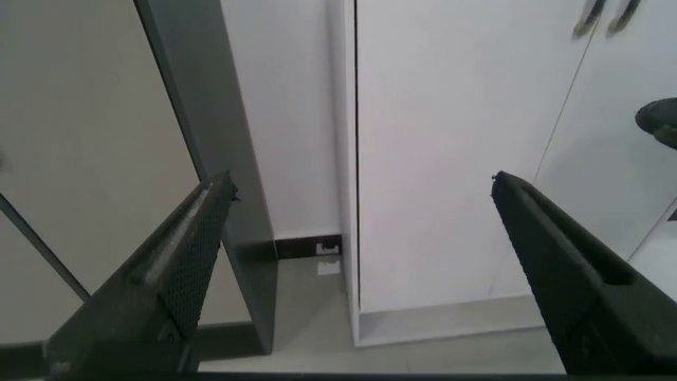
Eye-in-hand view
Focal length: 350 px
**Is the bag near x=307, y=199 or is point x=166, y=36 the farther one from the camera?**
not in view

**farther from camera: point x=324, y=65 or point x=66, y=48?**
point x=324, y=65

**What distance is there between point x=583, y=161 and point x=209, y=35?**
48.5 cm

